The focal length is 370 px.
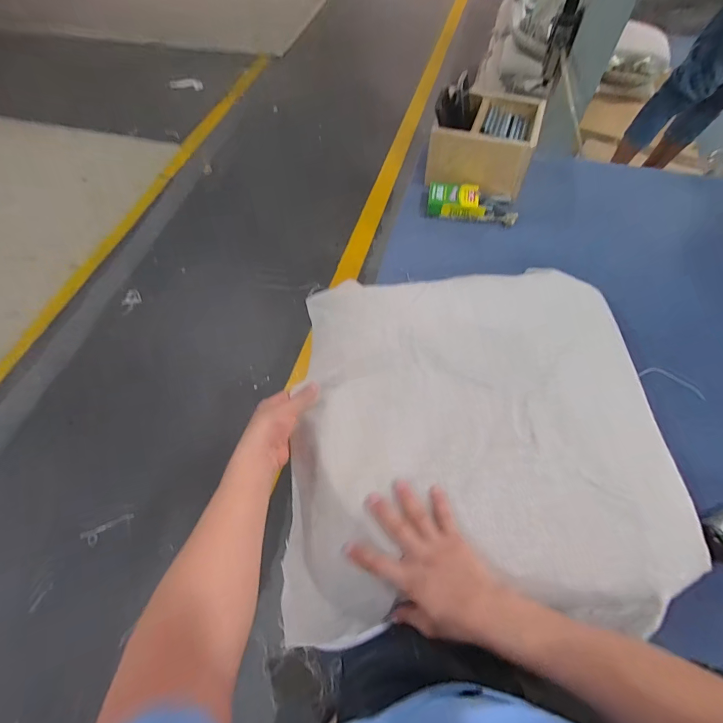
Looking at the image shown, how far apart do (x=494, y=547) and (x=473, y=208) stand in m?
0.674

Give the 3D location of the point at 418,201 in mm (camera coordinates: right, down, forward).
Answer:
(134, -374, 854)

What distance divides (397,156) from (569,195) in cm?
154.2

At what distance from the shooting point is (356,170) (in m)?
2.213

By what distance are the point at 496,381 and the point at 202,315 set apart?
5.216 ft

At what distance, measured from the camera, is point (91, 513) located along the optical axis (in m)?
1.288

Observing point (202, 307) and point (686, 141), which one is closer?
point (686, 141)

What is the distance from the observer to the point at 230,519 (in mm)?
385

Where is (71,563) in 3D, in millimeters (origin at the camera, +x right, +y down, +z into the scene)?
(-961, 671, 1210)

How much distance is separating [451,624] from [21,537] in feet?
4.865

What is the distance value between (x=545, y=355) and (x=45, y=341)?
1.975 metres

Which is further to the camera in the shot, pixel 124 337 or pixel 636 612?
pixel 124 337

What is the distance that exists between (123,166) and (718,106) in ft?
9.348

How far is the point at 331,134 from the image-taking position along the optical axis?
2.169 metres

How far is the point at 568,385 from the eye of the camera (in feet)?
1.754

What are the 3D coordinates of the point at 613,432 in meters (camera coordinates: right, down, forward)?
(0.346, 0.097, 0.502)

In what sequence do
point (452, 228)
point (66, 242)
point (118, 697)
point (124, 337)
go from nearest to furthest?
point (118, 697) → point (452, 228) → point (124, 337) → point (66, 242)

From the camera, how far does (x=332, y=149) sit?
218.2 centimetres

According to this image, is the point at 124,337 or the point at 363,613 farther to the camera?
the point at 124,337

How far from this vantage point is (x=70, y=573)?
1199 millimetres

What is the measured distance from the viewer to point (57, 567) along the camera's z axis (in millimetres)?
1195

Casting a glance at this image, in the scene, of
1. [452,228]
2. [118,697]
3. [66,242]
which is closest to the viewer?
[118,697]

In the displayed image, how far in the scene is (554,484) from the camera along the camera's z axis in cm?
48.7
